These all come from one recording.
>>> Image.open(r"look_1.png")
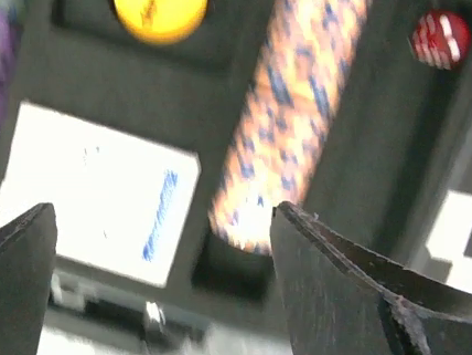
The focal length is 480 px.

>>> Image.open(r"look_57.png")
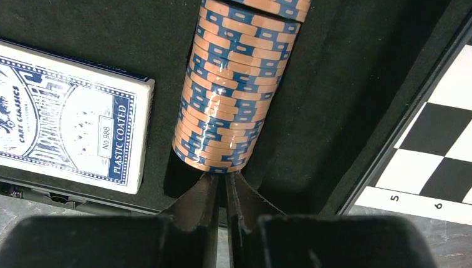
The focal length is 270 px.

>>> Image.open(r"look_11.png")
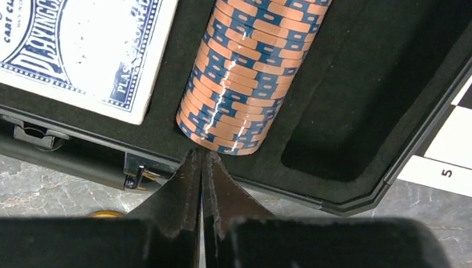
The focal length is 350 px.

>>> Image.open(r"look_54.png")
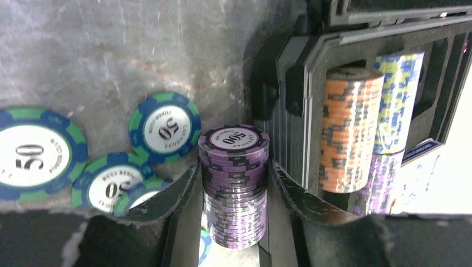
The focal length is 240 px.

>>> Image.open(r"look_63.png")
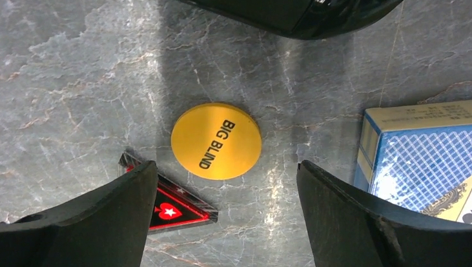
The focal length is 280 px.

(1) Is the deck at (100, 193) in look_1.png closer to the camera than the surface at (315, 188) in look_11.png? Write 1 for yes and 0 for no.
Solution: 0
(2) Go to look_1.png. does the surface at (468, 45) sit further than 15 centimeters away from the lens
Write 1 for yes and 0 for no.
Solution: 1
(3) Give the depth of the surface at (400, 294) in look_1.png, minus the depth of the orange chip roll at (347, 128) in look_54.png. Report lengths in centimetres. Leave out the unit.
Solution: -4.6
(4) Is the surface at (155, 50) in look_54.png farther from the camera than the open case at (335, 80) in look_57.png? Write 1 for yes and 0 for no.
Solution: 0
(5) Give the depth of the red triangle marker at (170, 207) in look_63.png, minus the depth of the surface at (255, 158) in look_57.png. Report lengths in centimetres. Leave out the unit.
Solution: 2.9
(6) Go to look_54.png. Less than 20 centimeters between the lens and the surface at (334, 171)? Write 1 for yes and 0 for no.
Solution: 1
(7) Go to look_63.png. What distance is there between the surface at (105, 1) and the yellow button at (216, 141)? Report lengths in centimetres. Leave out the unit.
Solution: 8.0
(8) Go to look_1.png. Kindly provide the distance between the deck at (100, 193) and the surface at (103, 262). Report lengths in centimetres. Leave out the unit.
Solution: 3.6
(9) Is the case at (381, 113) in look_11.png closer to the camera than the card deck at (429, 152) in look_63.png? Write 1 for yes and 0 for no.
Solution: 0
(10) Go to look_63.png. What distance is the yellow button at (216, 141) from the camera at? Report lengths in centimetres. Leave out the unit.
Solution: 14.6
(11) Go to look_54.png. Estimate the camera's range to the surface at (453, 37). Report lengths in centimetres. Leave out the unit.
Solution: 23.0
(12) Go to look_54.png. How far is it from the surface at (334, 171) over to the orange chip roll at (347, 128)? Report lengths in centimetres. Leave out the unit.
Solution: 2.8
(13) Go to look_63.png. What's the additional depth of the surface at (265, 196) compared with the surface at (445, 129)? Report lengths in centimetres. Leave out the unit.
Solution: 5.3
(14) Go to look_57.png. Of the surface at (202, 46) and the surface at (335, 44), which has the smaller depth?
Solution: surface at (202, 46)
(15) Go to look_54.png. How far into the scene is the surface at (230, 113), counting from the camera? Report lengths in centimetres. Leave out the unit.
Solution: 15.7
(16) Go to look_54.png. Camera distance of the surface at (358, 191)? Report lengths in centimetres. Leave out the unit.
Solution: 18.8
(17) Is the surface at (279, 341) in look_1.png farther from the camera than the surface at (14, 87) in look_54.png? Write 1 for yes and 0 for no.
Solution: 1
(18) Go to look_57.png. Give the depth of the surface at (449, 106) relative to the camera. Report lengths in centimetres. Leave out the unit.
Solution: 18.4
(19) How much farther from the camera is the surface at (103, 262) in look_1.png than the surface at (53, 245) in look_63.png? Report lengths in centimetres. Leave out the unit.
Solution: 17.9
